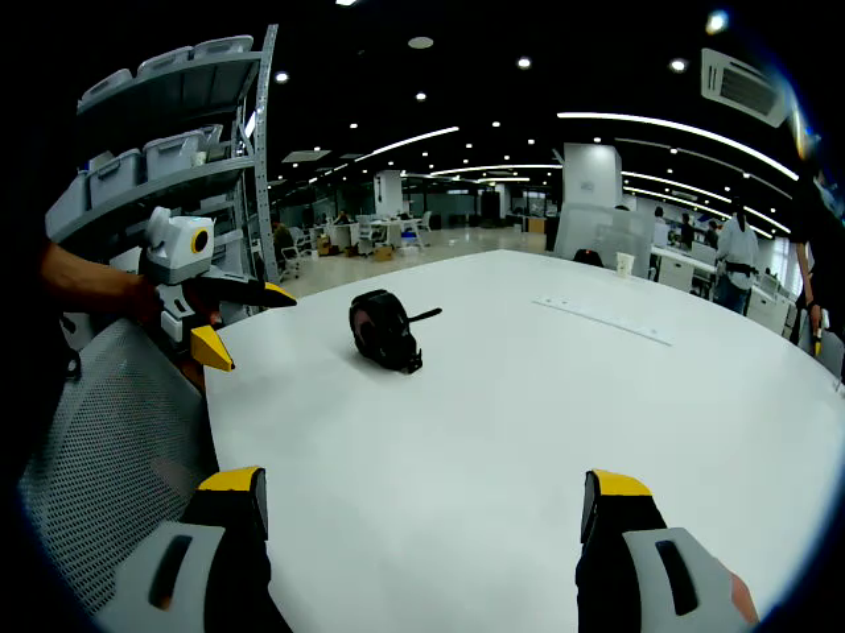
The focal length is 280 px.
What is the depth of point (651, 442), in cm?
19.1
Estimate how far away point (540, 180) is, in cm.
500.3
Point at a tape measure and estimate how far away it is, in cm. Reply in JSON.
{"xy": [384, 330], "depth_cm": 32.2}
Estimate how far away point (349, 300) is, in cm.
60.4
